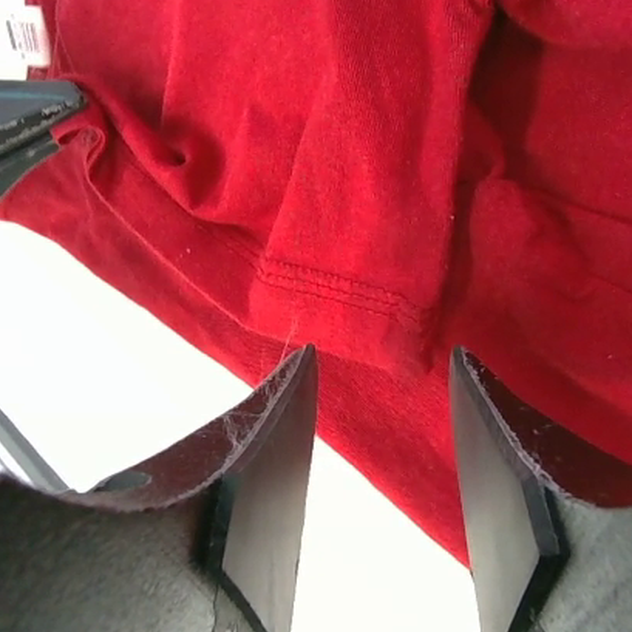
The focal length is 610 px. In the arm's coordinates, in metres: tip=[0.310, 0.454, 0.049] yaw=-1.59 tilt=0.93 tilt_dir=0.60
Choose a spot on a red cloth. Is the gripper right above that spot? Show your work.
Red cloth: pixel (572, 144)
Where the gripper would land: (424, 349)
Gap right in the image ~ 0.035 m
Gap up in the image ~ 0.053 m
Image right, in the arm's axes = (cos(yaw), sin(yaw)) = (cos(-1.59), sin(-1.59)) = (-0.019, -1.000)
Image up, in the arm's axes = (-sin(yaw), cos(yaw)) = (1.000, -0.019)
Move = gap right * image right + gap up * image up = 0.035 * (-0.019, -1.000) + 0.053 * (1.000, -0.019) = (0.052, -0.036) m
Goal = tip + move = (0.310, 0.454) + (0.052, -0.036) = (0.362, 0.418) m
Length of the move = sqrt(0.052**2 + (-0.036)**2) = 0.063 m
Lined up (within 0.02 m)? 0.063 >= 0.02, so no
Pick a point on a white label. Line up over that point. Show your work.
White label: pixel (27, 25)
Where the gripper would land: (424, 349)
Gap right in the image ~ -0.216 m
Gap up in the image ~ 0.117 m
Image right, in the arm's axes = (cos(yaw), sin(yaw)) = (cos(-1.59), sin(-1.59)) = (-0.019, -1.000)
Image up, in the arm's axes = (-sin(yaw), cos(yaw)) = (1.000, -0.019)
Move = gap right * image right + gap up * image up = -0.216 * (-0.019, -1.000) + 0.117 * (1.000, -0.019) = (0.121, 0.214) m
Goal = tip + move = (0.310, 0.454) + (0.121, 0.214) = (0.431, 0.668) m
Length of the move = sqrt(0.121**2 + 0.214**2) = 0.246 m
Lined up already (within 0.02 m)? 0.246 >= 0.02, so no
